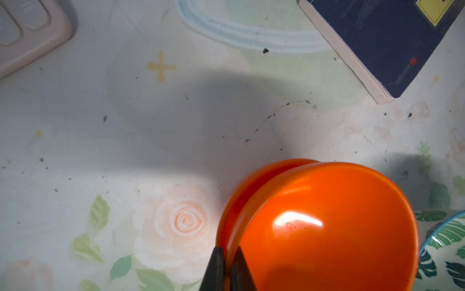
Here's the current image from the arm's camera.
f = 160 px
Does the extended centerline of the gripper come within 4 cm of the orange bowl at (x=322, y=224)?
No.
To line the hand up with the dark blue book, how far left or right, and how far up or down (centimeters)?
Right by 14.5 cm and up by 11.0 cm.
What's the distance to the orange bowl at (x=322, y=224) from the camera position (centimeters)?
12.8 cm.
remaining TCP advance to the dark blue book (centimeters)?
11.7 cm.
